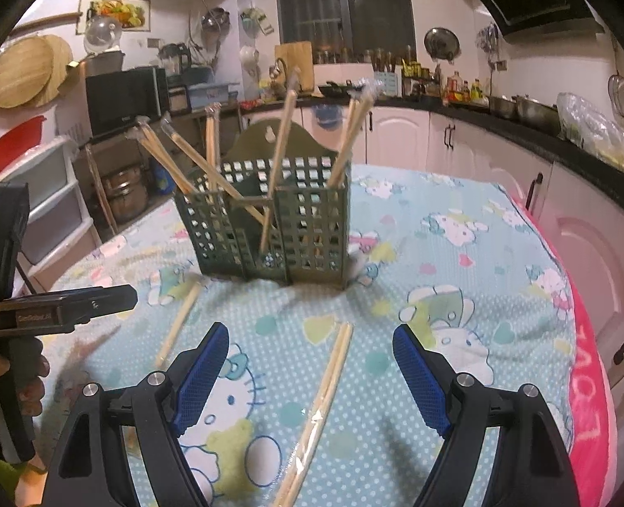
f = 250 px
camera-to-leaning chopsticks at <172, 167> distance: 0.22 m
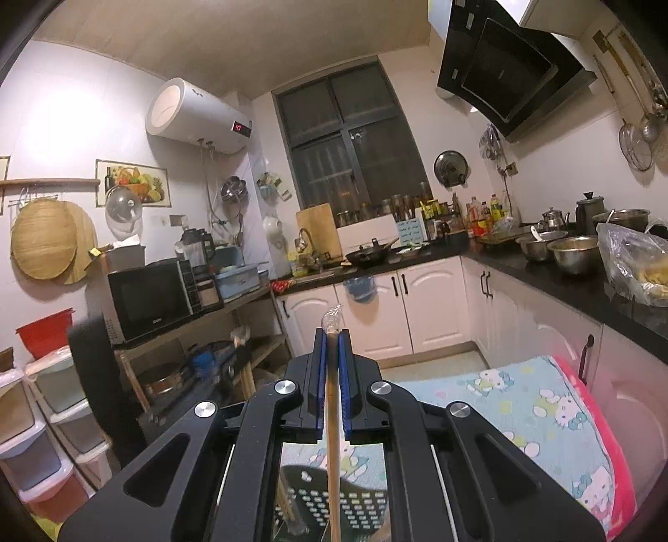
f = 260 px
camera-to-microwave at <146, 300> distance: 0.82 m
